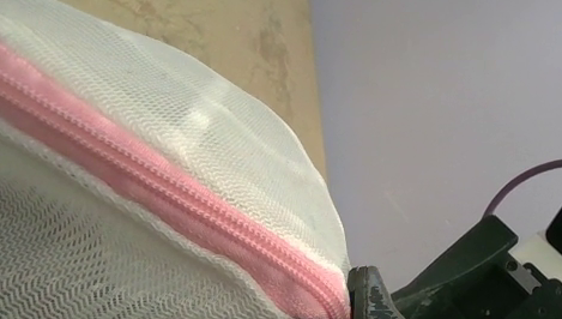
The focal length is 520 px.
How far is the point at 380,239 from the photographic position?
769 millimetres

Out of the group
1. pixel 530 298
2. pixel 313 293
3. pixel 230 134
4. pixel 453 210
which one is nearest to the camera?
pixel 313 293

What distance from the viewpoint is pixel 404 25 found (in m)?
0.783

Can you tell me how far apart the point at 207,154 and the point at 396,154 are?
27.14 inches

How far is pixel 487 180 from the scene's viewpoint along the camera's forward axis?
27.92 inches

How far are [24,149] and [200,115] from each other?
0.034 meters

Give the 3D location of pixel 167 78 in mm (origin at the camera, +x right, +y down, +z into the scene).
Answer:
(-25, -18, 126)

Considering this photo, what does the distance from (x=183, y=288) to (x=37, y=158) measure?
35 mm

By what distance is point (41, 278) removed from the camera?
0.347 feet

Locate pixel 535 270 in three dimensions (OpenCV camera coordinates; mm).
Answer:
(139, 61, 261)

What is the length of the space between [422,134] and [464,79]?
4.03 inches

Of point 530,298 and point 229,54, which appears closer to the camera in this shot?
point 530,298

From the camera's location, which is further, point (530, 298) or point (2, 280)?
point (530, 298)

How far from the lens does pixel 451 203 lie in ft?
2.390

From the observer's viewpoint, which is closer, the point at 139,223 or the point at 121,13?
the point at 139,223

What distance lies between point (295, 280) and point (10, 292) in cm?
5.3

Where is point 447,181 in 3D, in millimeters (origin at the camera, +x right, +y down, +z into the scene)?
(247, 32, 733)

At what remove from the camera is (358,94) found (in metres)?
0.801

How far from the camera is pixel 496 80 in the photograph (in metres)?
0.716

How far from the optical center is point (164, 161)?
0.099m

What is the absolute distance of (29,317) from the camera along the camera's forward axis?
0.345 ft

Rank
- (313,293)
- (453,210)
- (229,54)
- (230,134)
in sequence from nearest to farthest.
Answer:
(313,293) < (230,134) < (229,54) < (453,210)

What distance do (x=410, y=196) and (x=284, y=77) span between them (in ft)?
0.835
